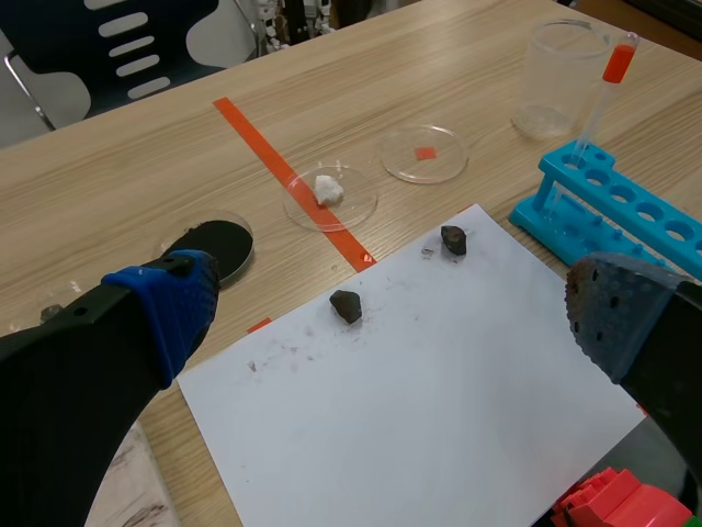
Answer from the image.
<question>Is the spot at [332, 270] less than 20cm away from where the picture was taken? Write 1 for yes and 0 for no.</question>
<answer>0</answer>
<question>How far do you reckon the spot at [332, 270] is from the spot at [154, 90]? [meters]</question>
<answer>roughly 1.035m</answer>
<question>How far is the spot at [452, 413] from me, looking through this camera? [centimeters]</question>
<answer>The spot at [452, 413] sits about 29.2cm away.</answer>
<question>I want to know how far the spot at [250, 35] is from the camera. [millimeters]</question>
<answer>Approximately 1305mm.</answer>
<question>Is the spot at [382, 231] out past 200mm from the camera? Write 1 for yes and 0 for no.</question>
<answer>1</answer>
